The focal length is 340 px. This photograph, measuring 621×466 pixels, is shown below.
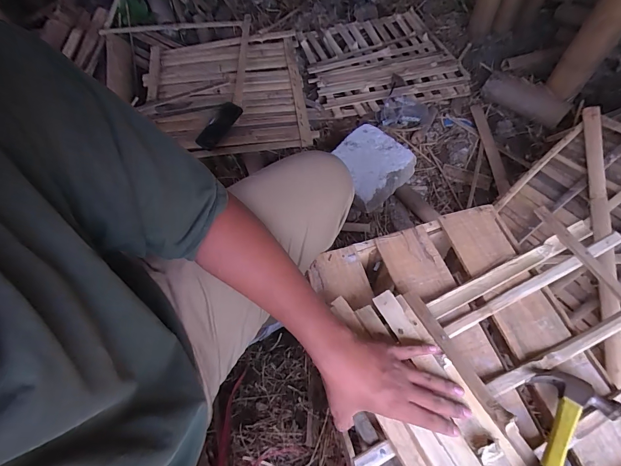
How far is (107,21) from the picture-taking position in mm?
1176

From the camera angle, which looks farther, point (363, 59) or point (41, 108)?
point (363, 59)

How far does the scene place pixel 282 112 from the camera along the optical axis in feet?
3.379

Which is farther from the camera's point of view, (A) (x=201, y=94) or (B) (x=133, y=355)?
(A) (x=201, y=94)

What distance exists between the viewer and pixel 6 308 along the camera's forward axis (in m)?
0.197

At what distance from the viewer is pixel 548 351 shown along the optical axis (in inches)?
18.43

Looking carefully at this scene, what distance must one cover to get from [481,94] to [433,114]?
0.577ft

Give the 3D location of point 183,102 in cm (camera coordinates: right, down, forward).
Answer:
(-39.2, -40.2, 104.8)

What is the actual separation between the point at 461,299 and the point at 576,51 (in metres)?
0.919

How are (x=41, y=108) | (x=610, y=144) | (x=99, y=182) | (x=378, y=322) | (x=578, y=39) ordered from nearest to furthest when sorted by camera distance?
(x=41, y=108), (x=99, y=182), (x=378, y=322), (x=610, y=144), (x=578, y=39)

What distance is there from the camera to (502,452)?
39.1 centimetres

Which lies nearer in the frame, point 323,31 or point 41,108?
point 41,108

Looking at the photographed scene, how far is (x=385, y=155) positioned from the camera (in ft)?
2.960

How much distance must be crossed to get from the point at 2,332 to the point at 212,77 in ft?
3.400

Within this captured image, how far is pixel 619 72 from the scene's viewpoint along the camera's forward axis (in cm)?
116.0

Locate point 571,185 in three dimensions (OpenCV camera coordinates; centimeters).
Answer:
(60.2, -11.0, 78.6)

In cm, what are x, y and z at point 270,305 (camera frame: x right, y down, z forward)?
(-4.8, 8.5, 40.0)

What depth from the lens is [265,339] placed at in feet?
2.656

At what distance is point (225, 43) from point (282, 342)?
3.188 feet

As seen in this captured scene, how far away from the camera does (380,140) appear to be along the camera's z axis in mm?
935

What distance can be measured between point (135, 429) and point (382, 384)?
0.247 meters

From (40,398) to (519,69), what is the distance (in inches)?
54.53

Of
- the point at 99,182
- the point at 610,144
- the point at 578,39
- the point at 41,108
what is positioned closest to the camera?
the point at 41,108
